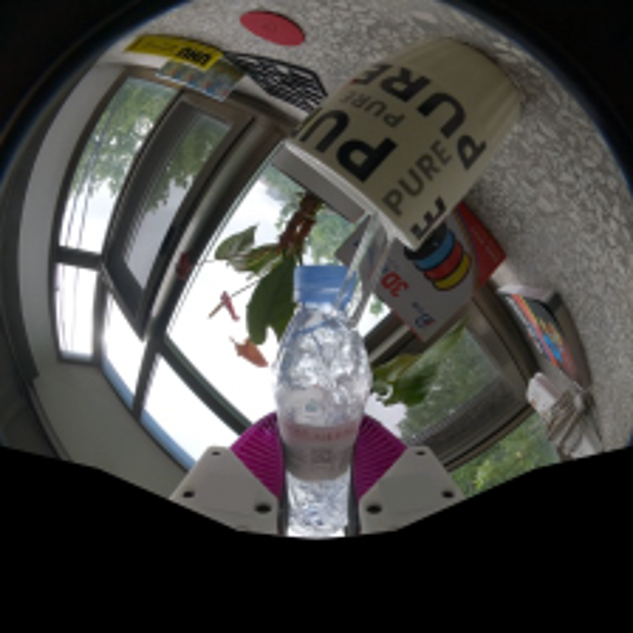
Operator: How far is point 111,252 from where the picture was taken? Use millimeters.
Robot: 945
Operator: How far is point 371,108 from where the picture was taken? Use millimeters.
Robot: 66
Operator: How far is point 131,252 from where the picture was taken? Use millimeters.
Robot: 941
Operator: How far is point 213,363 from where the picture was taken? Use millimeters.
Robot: 1008
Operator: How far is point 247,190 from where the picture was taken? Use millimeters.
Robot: 743
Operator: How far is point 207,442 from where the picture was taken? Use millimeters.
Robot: 1250
